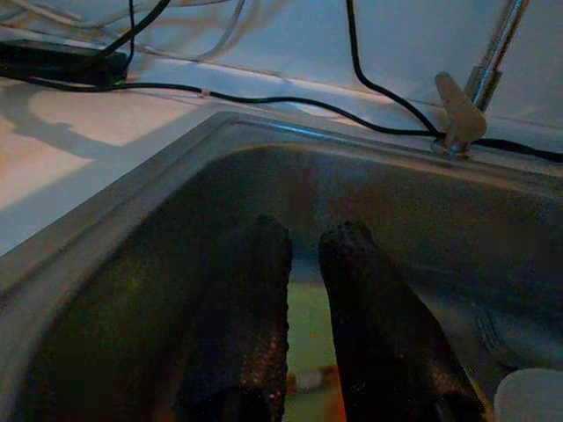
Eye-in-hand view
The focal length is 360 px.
Measured from the camera, the farther of point (x=59, y=153) and point (x=66, y=84) is point (x=66, y=84).
The estimated depth of point (x=454, y=321) from the camera is 388 mm.
The camera's distance to point (x=205, y=146) comes out to 310 mm.
The picture puts point (x=474, y=200) at a depth of 350 mm.
Point (x=456, y=298) has a depth from the camera of 398 mm.
